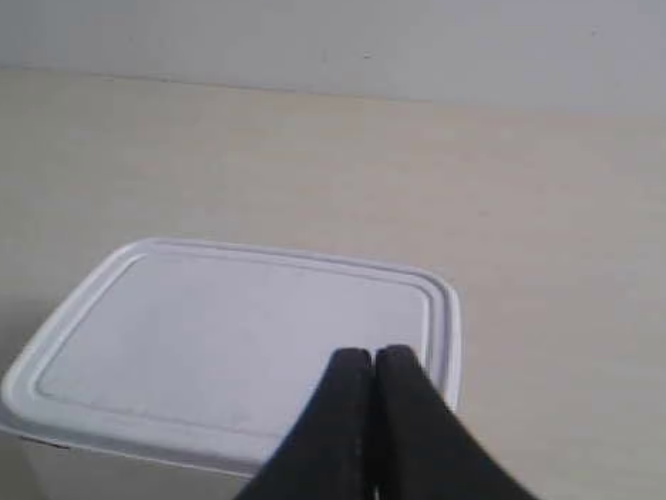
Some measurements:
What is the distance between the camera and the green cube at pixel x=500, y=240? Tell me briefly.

I'd need a view that shows the green cube, and this one doesn't.

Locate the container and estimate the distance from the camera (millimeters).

x=222, y=359, 310 mm

